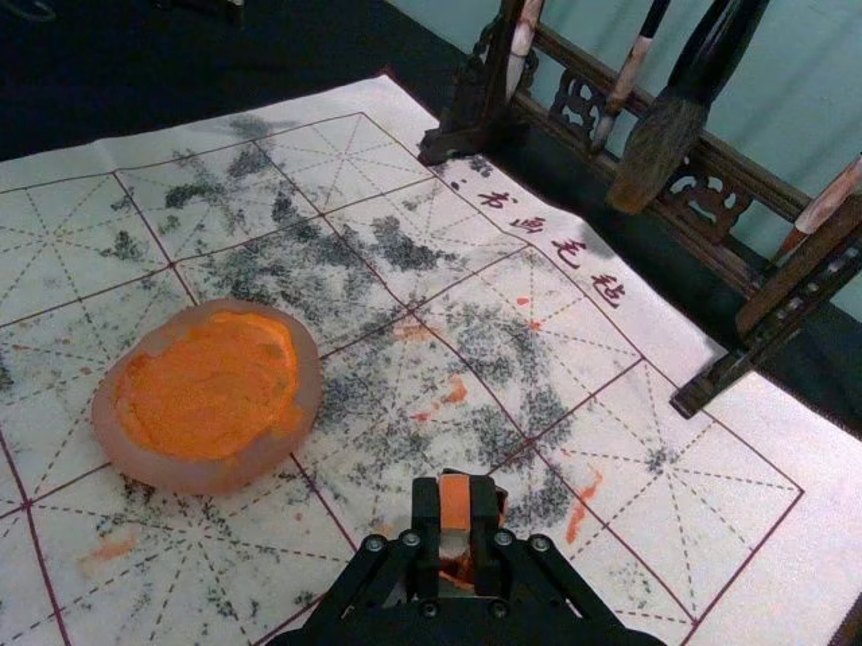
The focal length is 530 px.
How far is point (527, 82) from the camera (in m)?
0.402
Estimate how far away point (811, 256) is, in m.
0.246
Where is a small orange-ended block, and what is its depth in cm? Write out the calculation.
Position in the image: (457, 506)
Opposite edges: (453, 474), (453, 530)
Span in the image = 530 - 474 = 56 px
Actual span: about 1.6 cm
Depth = focal length * actual span / span in the image = 530 * 1.6 / 56 = 15.1 cm
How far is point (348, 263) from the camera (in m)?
0.327
